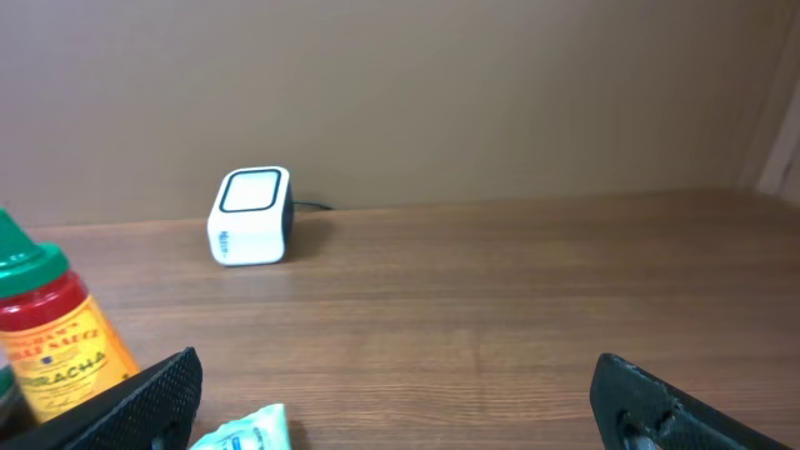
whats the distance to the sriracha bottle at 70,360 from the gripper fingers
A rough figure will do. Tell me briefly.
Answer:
Looks like 24 centimetres.
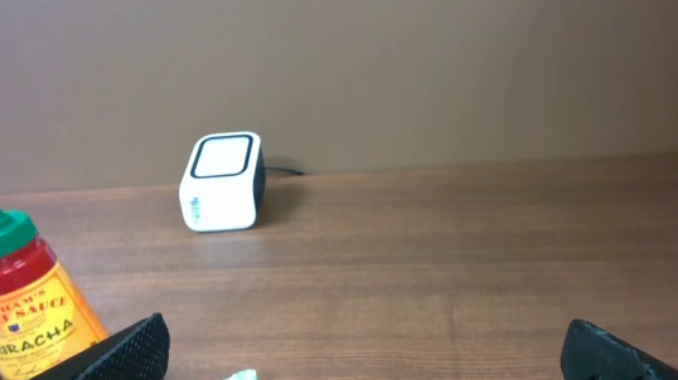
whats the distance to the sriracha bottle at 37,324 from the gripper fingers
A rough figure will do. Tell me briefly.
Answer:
Looks like 24 centimetres.
